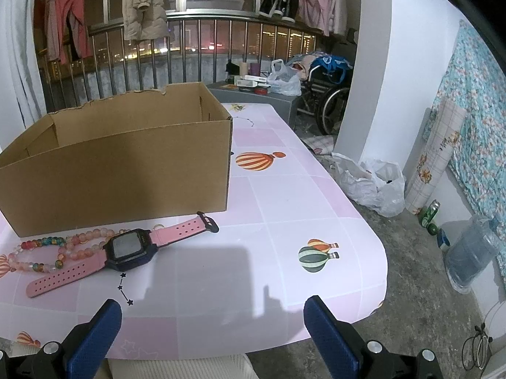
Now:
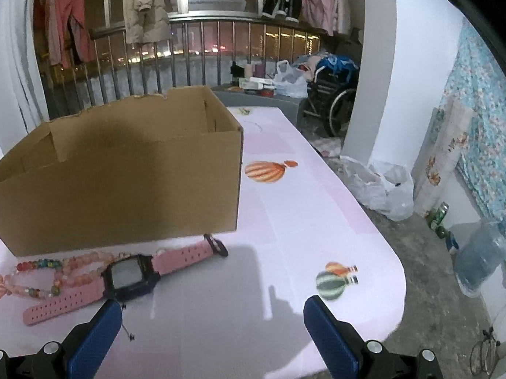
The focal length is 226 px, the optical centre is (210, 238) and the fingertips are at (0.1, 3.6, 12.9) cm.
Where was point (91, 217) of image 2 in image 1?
[95, 196]
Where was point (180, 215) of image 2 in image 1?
[175, 195]
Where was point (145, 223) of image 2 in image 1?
[144, 203]
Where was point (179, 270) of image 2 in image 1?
[174, 242]
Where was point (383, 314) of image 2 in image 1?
[365, 289]
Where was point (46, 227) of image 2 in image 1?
[51, 206]
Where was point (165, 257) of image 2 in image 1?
[162, 232]
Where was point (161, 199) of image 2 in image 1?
[158, 179]
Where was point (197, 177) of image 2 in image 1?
[192, 160]
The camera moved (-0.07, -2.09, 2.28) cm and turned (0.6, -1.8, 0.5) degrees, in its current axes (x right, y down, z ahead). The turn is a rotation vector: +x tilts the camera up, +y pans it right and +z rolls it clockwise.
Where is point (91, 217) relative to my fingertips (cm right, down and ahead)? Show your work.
In image 1: (95, 196)
Lens distortion: too large to triangulate
Depth: about 19.4 cm
Right of the camera: about -11.4 cm
Down from the camera: about -2.0 cm
From the fingertips = (right, down, depth) - fingertips = (-11.4, -2.0, 19.4) - (0.1, 3.6, 12.9) = (-11.5, -5.6, 6.5) cm
Would closing now pinch that exact spot? no
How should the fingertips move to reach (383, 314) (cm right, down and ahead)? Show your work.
In image 1: (365, 289)
Lens distortion: too large to triangulate
Depth: about 16.7 cm
Right of the camera: about 17.3 cm
Down from the camera: about 7.6 cm
From the fingertips = (right, down, depth) - fingertips = (17.3, 7.6, 16.7) - (0.1, 3.6, 12.9) = (17.2, 4.0, 3.8) cm
Would closing now pinch that exact spot? no
